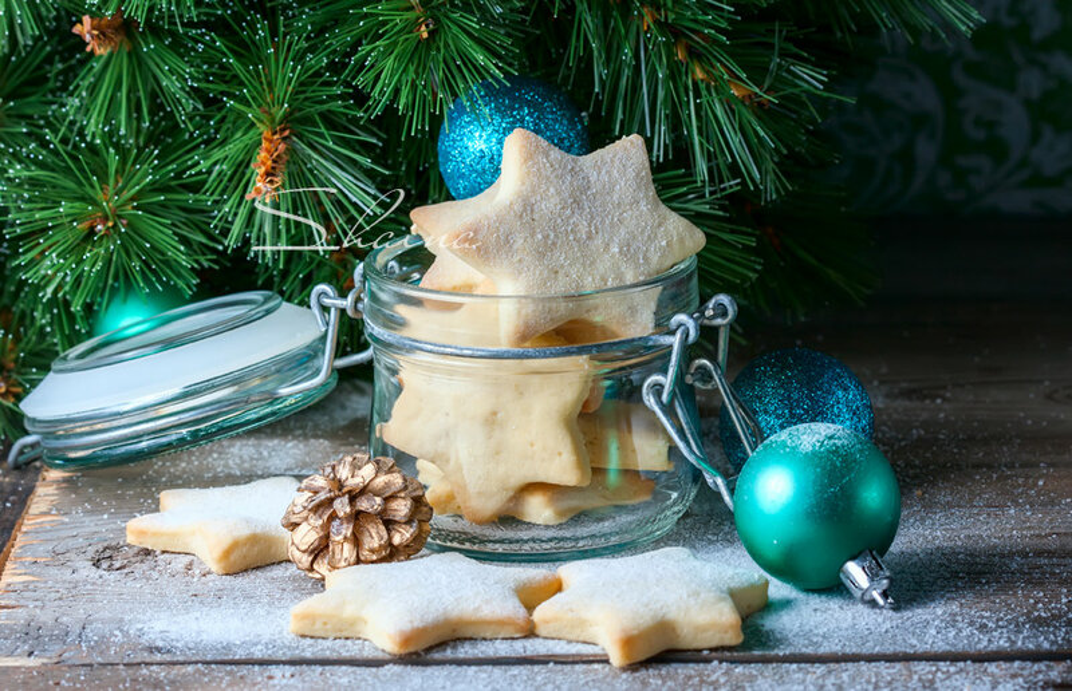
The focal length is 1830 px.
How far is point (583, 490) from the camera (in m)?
0.56
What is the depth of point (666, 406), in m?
0.56
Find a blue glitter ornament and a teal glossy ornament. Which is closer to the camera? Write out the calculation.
Blue glitter ornament: pixel (499, 122), depth: about 59.5 cm
Teal glossy ornament: pixel (815, 504), depth: about 51.7 cm
Compare the depths: 51.7 < 59.5
Closer to the camera: teal glossy ornament
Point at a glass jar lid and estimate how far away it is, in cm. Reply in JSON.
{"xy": [180, 379], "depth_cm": 58.6}
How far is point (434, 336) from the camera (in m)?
0.55
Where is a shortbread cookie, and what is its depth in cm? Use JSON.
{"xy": [566, 235], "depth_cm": 54.8}
